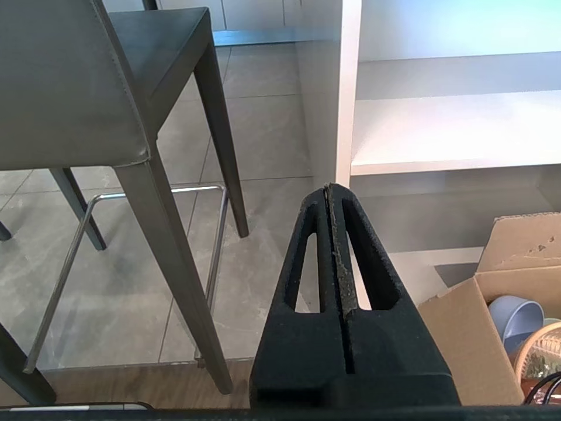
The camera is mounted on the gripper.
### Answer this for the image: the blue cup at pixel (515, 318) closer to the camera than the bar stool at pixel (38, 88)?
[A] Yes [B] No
B

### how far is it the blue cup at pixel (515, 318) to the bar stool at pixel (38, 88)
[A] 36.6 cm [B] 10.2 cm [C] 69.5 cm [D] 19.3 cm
C

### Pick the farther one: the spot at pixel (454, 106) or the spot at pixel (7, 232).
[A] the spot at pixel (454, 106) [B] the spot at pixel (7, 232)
B

